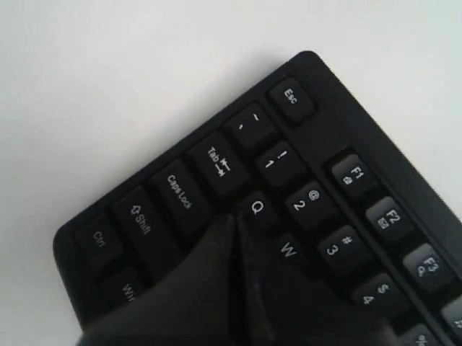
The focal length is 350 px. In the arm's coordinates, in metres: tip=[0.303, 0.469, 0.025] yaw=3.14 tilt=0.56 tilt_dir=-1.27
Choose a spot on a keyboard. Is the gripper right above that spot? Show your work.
Keyboard: pixel (339, 238)
Where the gripper would land: (246, 250)
Gap right in the picture ≈ 0.036 m
Gap up in the picture ≈ 0.006 m
Picture right, in the arm's axes = (cos(yaw), sin(yaw)) = (cos(3.14), sin(3.14)) = (-1.000, 0.002)
Picture up, in the arm's axes = (-sin(yaw), cos(yaw)) = (-0.002, -1.000)
Move = gap right × picture right + gap up × picture up = 0.036 × (-1.000, 0.002) + 0.006 × (-0.002, -1.000) = (-0.036, -0.006) m
Goal = tip + move = (0.303, 0.469) + (-0.036, -0.006) = (0.267, 0.463) m
Length of the move = √((-0.036)² + (-0.006)²) = 0.036 m
Lined up (within 0.02 m)? 0.036 ≥ 0.02, so no
